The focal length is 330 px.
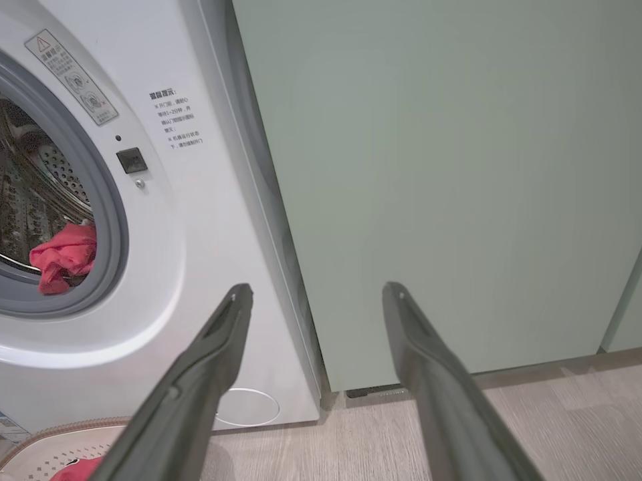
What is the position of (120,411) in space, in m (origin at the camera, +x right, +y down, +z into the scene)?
(-0.335, 0.287, 0.516)

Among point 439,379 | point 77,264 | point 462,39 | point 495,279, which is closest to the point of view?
point 439,379

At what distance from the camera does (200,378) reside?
7.1 cm

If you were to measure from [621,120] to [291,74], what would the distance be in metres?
0.325

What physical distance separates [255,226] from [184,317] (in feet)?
0.541

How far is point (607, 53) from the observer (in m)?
0.296

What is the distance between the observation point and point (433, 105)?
31.3 centimetres

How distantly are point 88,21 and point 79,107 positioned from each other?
0.081 m

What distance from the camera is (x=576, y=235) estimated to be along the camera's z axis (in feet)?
1.279

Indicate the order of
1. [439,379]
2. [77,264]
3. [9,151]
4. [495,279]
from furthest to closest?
[9,151], [77,264], [495,279], [439,379]

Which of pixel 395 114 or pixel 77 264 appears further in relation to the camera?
pixel 77 264

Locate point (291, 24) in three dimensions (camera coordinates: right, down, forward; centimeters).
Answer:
(-2.4, -17.5, 27.7)

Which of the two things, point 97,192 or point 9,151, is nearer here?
point 97,192

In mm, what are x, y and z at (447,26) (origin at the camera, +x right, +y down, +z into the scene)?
(105, -177, 283)

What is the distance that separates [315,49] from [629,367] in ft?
2.416

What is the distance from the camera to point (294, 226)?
369 mm

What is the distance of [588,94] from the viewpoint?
1.026 feet

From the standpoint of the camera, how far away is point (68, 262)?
1.523 ft

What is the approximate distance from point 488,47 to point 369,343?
0.368 metres

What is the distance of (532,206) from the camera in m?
0.369

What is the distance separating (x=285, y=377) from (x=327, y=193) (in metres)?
0.296

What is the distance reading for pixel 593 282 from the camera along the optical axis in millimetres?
428

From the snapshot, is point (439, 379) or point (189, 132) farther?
point (189, 132)
